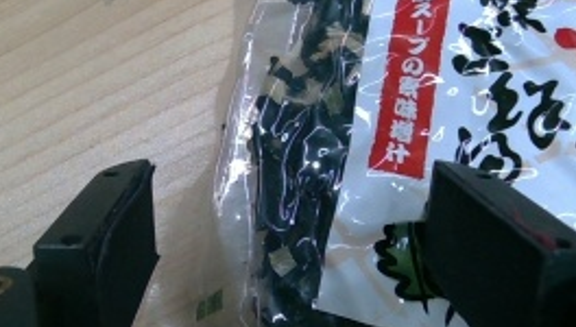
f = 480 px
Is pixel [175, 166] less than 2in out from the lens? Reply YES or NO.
NO
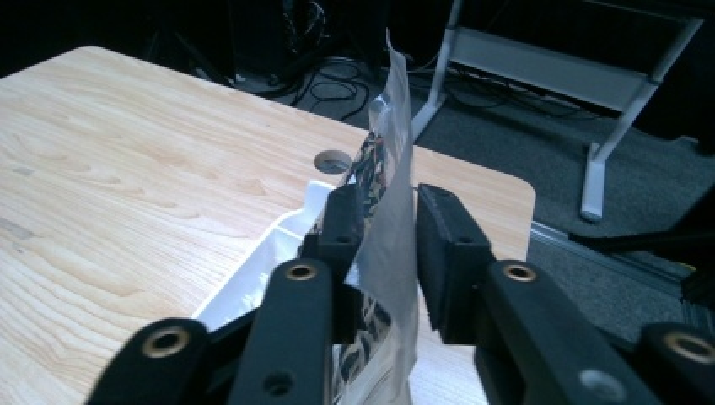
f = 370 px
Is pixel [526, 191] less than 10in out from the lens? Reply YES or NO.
NO
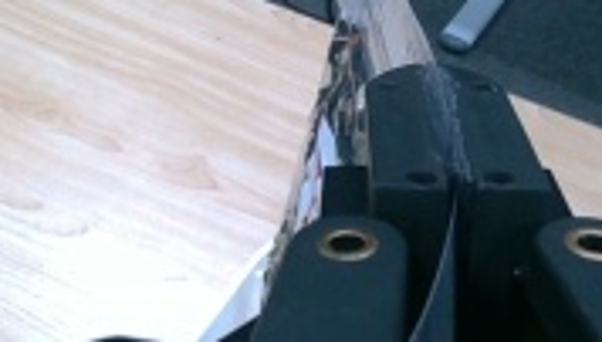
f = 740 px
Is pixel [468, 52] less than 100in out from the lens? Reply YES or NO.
YES
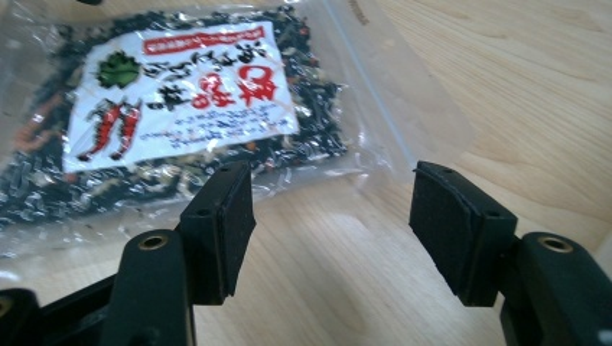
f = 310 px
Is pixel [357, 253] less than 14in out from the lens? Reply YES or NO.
YES
